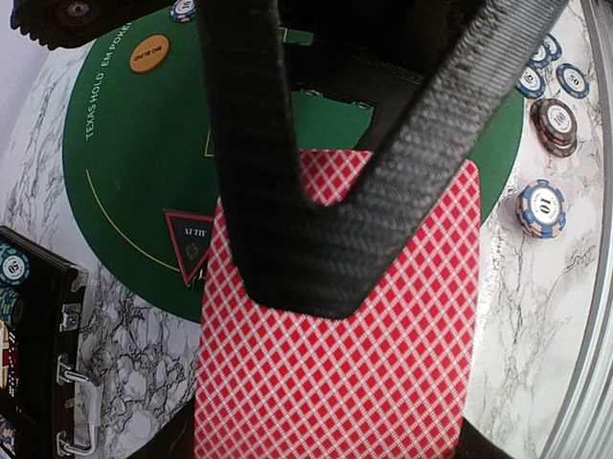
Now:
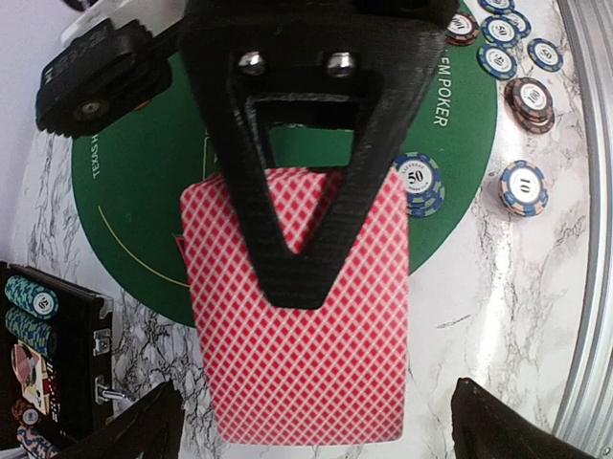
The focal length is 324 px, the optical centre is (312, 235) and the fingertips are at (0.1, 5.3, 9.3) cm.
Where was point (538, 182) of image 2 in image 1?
[558, 204]
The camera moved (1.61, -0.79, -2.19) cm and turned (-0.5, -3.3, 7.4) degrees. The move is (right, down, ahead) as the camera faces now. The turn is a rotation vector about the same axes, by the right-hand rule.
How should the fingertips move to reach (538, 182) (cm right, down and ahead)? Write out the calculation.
Same point in image 1: (558, 204)
Lens distortion: too large to triangulate
Depth ≈ 20.0 cm
Right of the camera ≈ 17.0 cm
Down from the camera ≈ -4.0 cm
From the fingertips = (right, down, depth) - fingertips = (17.0, -4.0, 20.0) - (0.1, 5.3, 9.3) = (16.9, -9.3, 10.7) cm
Between the fingers? no
